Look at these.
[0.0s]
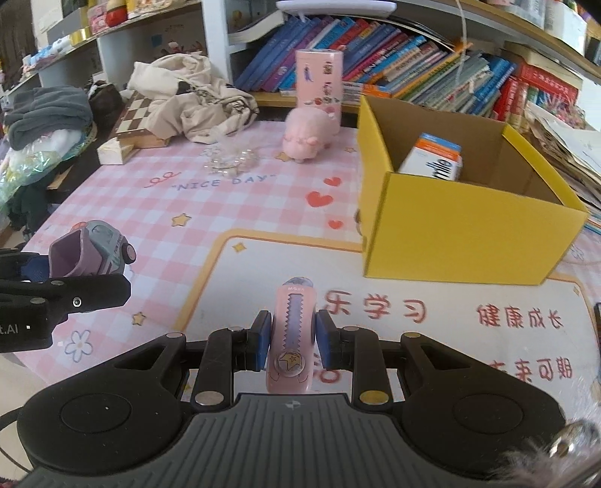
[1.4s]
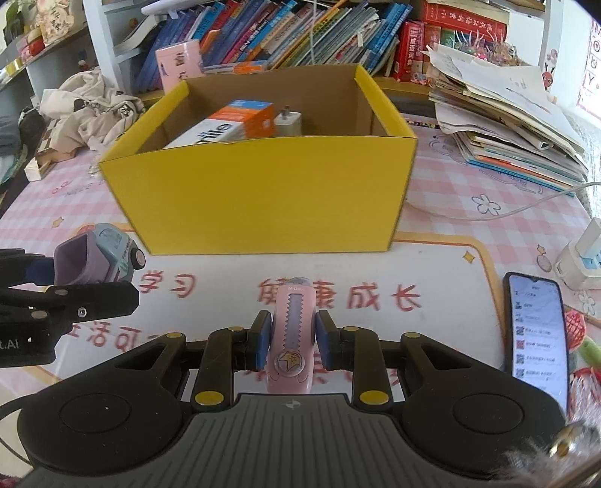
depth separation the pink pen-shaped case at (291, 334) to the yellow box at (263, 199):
8 cm
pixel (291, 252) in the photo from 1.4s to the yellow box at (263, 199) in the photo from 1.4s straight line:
7 cm
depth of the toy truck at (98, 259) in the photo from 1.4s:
12 cm
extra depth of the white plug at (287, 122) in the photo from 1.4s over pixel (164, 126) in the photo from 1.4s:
5 cm
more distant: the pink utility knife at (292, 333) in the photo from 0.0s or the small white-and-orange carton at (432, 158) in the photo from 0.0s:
the small white-and-orange carton
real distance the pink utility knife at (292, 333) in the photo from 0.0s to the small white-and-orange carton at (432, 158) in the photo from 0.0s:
24 cm
